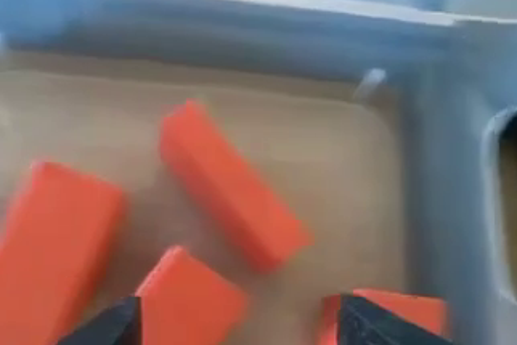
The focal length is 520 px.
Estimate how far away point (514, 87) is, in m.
0.162
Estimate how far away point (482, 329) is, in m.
0.177
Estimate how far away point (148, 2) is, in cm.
18.8
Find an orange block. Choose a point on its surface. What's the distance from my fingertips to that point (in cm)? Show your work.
Where the fingertips would meet: at (247, 316), depth ≈ 10.9 cm
Orange block: at (227, 186), depth ≈ 17.2 cm
Ahead = object depth − fingertip depth = 17.2 − 10.9 = 6.3 cm
Right of the fingertips ≈ -0.1 cm
Down from the fingertips ≈ -3.2 cm
Straight-line distance = √(ahead² + right² + down²) = √(6.3² + (-0.1)² + (-3.2)²) = 7.1 cm
